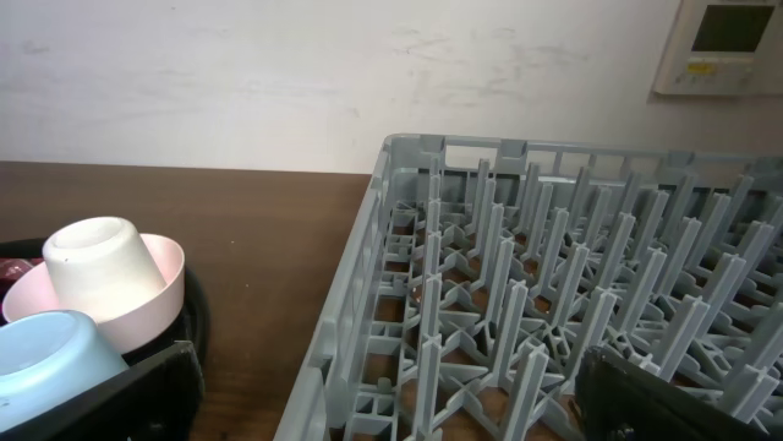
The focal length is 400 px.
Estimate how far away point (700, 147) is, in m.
0.577
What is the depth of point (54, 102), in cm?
59.5
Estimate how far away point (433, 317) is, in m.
0.261
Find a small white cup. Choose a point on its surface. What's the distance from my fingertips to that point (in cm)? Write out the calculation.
Where the fingertips would meet: at (387, 364), depth ≈ 9.5 cm
Small white cup: at (107, 279), depth ≈ 29.6 cm
Ahead = object depth - fingertip depth = 29.6 - 9.5 = 20.1 cm
Right of the fingertips ≈ -21.1 cm
Down from the fingertips ≈ 1.1 cm
Straight-line distance = √(ahead² + right² + down²) = √(20.1² + (-21.1)² + 1.1²) = 29.2 cm
